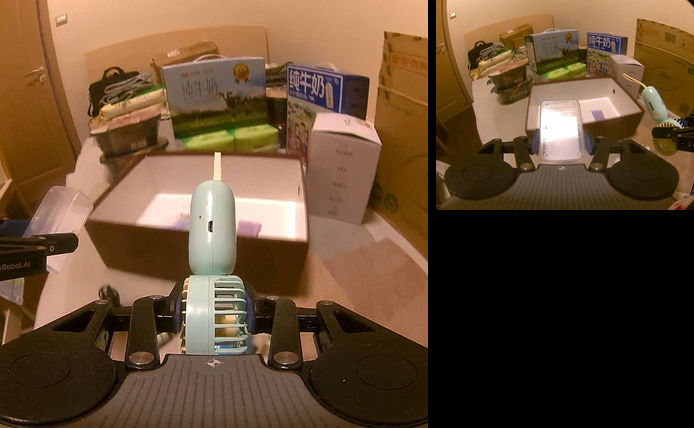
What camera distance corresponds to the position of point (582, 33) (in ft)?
4.495

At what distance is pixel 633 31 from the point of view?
847 millimetres

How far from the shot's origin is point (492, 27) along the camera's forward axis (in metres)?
1.107

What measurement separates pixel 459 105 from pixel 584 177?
1886 millimetres

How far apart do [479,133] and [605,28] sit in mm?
1427

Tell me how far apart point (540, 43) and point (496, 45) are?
2.269ft

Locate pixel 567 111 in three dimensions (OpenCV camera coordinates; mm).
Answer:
(6, 10, 137)

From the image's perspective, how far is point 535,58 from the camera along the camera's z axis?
544 mm

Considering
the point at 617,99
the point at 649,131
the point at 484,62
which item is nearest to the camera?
the point at 649,131

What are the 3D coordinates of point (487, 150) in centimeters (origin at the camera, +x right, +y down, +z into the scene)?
(-5.8, 3.7, 7.5)

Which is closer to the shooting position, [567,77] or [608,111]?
[608,111]

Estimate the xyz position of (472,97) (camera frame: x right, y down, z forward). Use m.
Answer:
(-1.279, -0.066, 1.378)

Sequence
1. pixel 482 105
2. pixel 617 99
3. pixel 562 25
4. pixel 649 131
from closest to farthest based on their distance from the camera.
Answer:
pixel 649 131 < pixel 617 99 < pixel 482 105 < pixel 562 25

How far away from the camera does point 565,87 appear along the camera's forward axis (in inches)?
19.39

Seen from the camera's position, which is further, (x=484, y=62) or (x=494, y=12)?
(x=494, y=12)

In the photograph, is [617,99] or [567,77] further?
[567,77]

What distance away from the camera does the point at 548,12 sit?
4.907ft

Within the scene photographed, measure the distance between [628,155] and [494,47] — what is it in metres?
1.179

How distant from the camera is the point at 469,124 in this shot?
112.1 cm

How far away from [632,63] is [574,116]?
443 millimetres

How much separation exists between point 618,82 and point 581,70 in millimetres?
273

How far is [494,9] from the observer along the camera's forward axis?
3.317 ft

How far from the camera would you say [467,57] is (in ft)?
3.573
